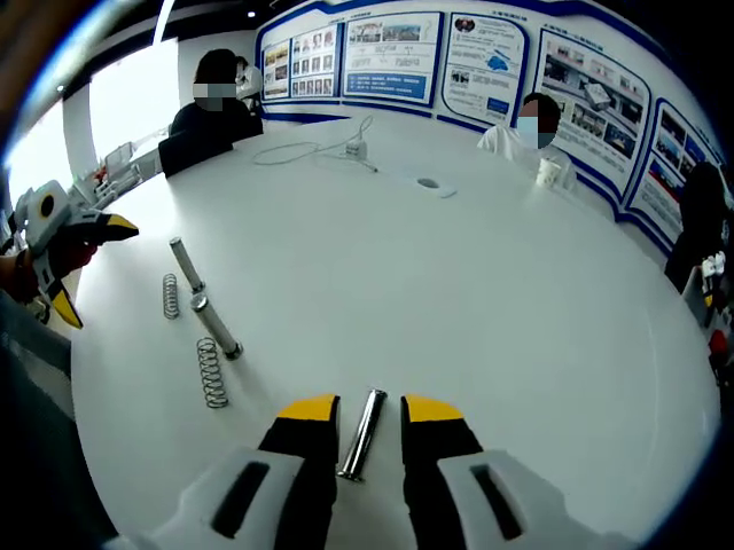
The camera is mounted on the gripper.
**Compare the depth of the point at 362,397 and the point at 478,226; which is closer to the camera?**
The point at 362,397

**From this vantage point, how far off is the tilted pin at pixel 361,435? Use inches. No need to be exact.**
Roughly 5in

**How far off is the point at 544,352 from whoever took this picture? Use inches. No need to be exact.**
Roughly 7in

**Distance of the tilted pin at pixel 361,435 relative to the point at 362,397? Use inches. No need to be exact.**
Roughly 1in

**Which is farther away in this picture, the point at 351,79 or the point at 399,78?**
The point at 351,79

